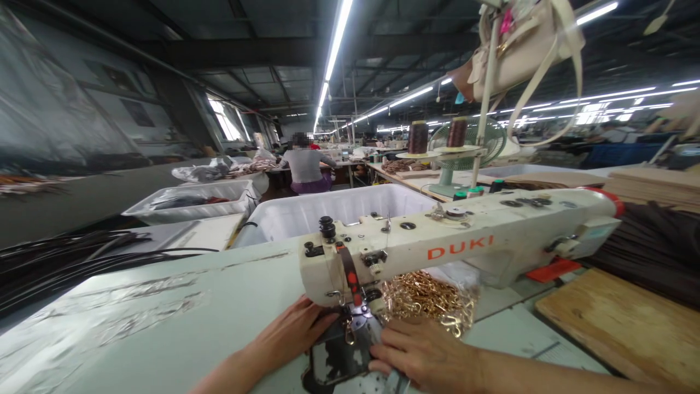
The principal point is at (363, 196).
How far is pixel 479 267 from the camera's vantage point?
0.33 metres

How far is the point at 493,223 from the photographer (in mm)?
239

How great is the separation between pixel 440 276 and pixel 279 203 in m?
1.04

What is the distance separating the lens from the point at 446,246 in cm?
22.2

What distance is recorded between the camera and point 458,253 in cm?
23.0

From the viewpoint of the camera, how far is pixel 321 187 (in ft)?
6.26

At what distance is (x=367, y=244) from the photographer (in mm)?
200

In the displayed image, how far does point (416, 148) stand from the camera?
0.47m

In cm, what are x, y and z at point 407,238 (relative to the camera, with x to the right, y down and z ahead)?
(5.6, 7.1, 21.3)

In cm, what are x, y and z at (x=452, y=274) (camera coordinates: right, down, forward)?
(16.7, 19.3, 31.3)

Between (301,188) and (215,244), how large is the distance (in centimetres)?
125.5

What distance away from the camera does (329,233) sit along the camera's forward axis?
214mm

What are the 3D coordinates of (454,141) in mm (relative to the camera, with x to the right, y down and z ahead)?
(273, -213, 501)

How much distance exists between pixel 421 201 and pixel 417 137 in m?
0.71

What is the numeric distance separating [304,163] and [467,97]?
1.42 m

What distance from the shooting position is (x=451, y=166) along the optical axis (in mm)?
921

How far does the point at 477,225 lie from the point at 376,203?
1.08 m
